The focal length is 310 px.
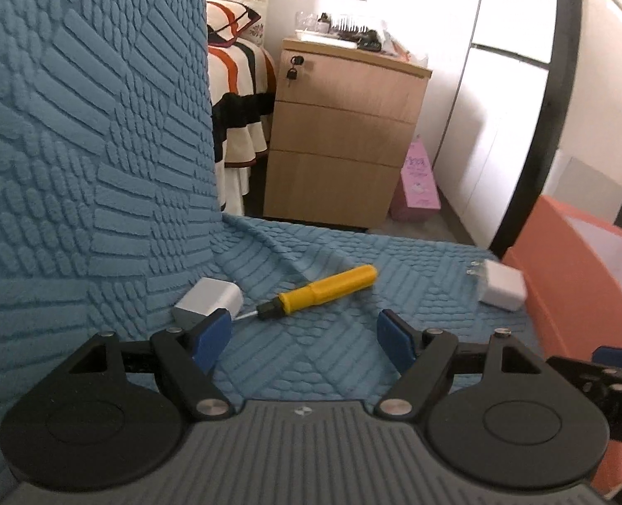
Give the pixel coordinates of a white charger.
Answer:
[208,302]

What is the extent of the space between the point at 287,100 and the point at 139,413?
835 mm

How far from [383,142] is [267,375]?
793mm

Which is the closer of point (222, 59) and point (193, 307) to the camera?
point (193, 307)

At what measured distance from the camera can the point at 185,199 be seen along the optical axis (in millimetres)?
243

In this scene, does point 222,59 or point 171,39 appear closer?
point 171,39

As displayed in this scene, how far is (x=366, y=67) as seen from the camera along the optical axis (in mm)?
701

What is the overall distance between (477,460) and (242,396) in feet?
0.645

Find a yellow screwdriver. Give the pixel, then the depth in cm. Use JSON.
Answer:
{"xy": [322, 291], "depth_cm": 27.4}

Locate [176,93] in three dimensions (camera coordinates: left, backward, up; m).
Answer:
(0.104, -0.201, 0.123)

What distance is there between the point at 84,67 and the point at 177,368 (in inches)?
5.73

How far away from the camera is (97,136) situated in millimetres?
125

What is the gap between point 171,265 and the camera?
8.82 inches

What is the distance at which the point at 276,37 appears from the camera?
954 millimetres

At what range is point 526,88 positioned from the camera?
707 mm

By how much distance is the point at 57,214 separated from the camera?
0.103 metres

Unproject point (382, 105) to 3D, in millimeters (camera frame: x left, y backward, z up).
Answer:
(-201, -775, 407)

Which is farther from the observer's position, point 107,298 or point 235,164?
point 235,164

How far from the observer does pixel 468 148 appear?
42.80 inches
